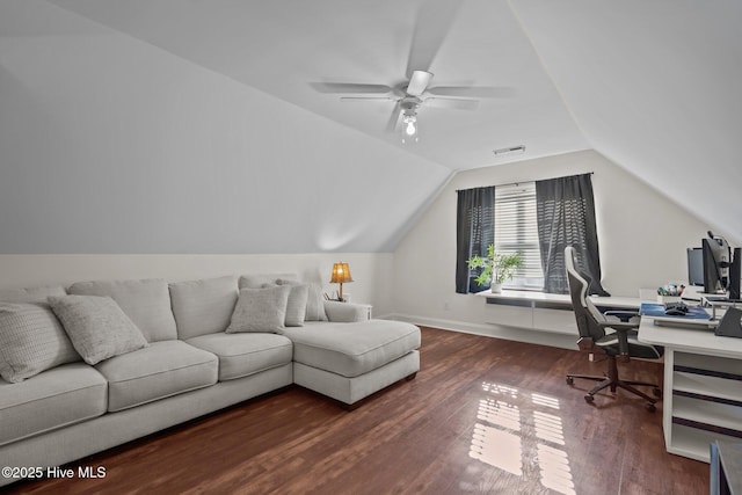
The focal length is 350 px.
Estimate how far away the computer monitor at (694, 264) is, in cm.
321.1
